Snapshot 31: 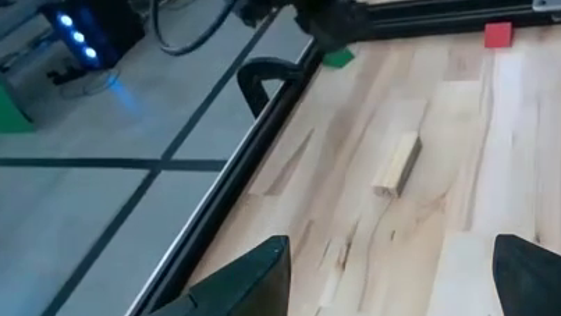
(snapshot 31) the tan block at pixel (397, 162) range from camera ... 42.9 centimeters
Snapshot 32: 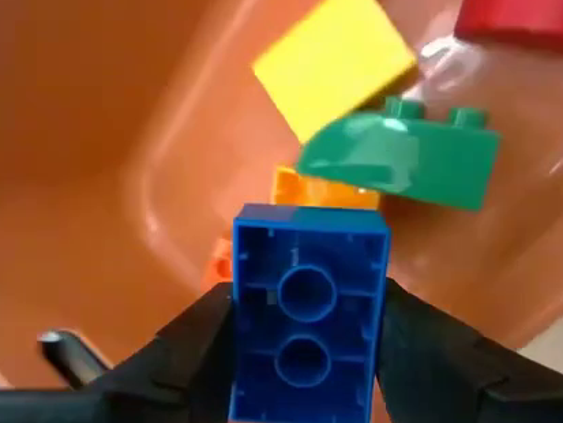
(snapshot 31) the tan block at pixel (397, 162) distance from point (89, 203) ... 209.8 centimeters
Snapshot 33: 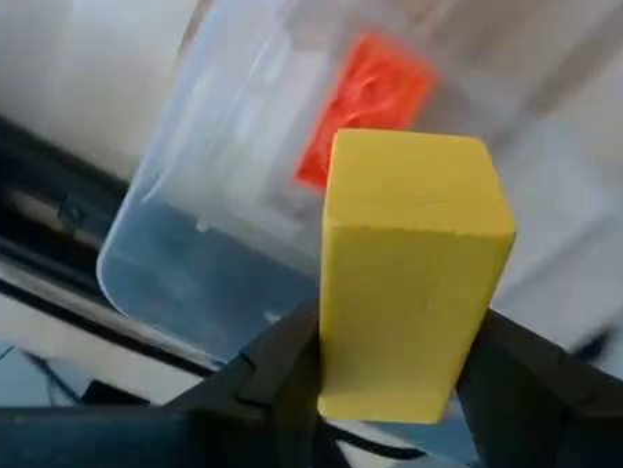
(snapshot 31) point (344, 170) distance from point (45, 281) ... 186.3 centimeters
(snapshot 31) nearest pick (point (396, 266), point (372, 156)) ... point (396, 266)
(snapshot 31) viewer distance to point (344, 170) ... 46.7 centimeters
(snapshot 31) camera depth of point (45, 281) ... 195.6 centimeters
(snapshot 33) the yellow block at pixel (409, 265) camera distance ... 7.1 centimeters
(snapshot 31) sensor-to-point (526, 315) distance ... 8.2 centimeters
